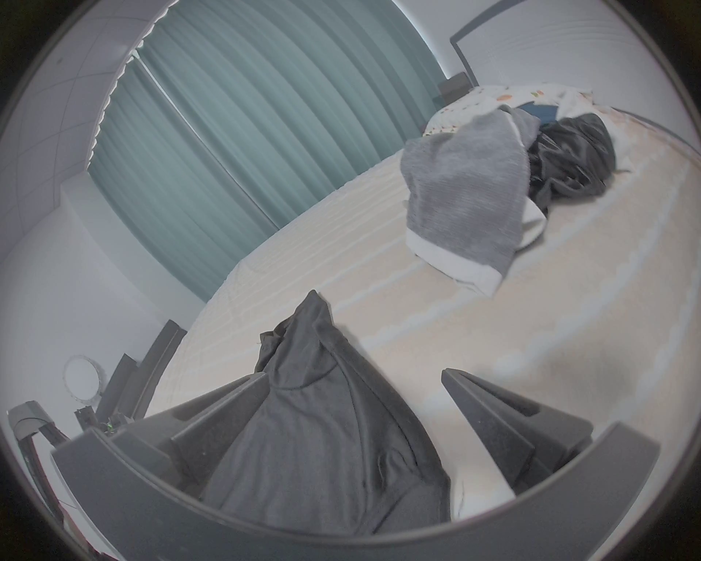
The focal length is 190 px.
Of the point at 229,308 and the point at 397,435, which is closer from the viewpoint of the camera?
the point at 397,435

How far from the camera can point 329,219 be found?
23.94 inches

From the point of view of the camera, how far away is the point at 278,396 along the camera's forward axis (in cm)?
20.5

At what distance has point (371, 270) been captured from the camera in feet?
0.924

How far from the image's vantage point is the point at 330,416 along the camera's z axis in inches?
6.06

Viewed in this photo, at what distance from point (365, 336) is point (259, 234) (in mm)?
1633

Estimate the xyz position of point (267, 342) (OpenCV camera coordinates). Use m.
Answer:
(-0.127, 0.094, 0.266)

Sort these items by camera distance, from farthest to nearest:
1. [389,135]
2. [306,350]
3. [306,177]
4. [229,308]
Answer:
1. [306,177]
2. [389,135]
3. [229,308]
4. [306,350]

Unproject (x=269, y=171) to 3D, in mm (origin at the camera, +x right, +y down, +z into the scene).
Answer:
(-602, -820, 1226)

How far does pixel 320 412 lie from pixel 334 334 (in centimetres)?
8.1

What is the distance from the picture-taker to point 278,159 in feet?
3.872

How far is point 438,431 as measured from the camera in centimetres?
10.4

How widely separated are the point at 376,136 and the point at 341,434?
1506 mm

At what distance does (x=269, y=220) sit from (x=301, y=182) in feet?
1.375

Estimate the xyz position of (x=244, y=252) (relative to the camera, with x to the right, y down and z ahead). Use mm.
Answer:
(-1007, -273, 1641)

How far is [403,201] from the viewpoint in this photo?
12.40 inches

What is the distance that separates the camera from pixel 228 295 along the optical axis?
0.781 m

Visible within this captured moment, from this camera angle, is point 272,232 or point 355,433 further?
point 272,232

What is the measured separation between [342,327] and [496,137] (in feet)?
0.881

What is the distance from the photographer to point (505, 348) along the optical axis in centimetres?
11.3

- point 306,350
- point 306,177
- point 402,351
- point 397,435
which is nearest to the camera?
point 397,435

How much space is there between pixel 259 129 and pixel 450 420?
5.440ft

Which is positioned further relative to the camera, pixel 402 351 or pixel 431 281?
pixel 431 281
